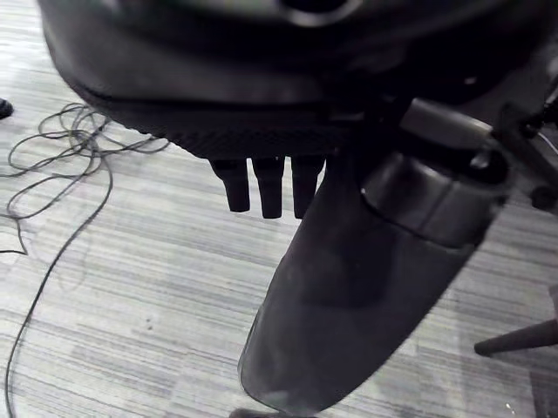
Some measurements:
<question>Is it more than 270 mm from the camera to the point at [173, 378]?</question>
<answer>Yep.</answer>
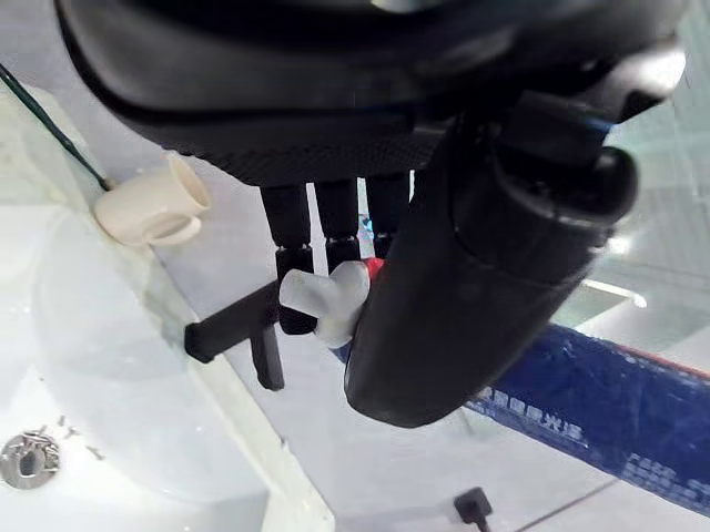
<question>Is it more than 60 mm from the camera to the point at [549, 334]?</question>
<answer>Yep.</answer>
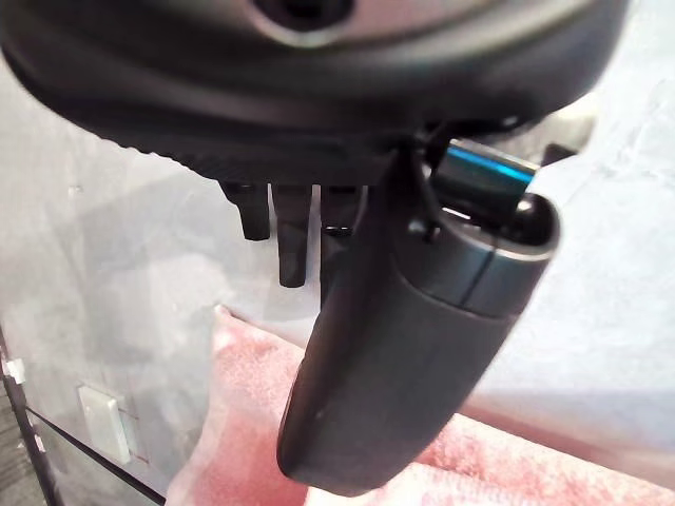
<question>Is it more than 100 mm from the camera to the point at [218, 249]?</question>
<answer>Yep.</answer>
